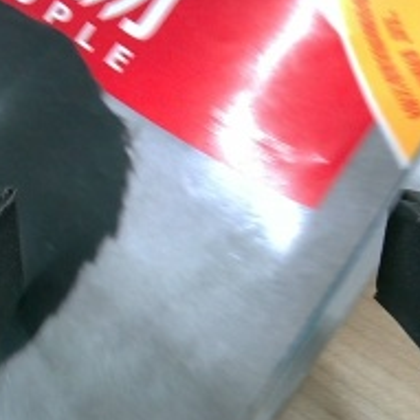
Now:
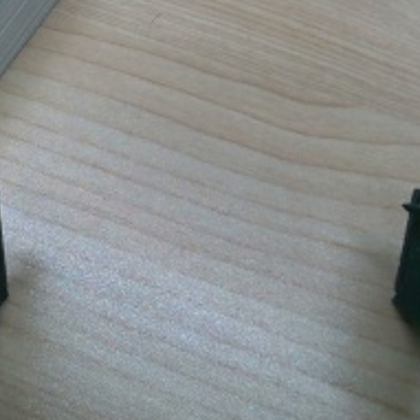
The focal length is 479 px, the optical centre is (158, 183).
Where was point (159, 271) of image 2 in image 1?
out of view
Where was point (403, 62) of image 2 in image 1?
out of view
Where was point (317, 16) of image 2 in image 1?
out of view
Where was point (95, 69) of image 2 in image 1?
out of view
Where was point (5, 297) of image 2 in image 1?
on the gripper
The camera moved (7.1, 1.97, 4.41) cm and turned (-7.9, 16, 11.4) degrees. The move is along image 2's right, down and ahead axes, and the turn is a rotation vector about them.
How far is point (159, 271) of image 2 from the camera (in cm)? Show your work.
Same point in image 1: out of view, so can't triangulate
Depth ≈ 10.5 cm
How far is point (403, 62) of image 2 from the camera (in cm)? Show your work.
Same point in image 1: out of view, so can't triangulate
Depth ≈ 13.2 cm
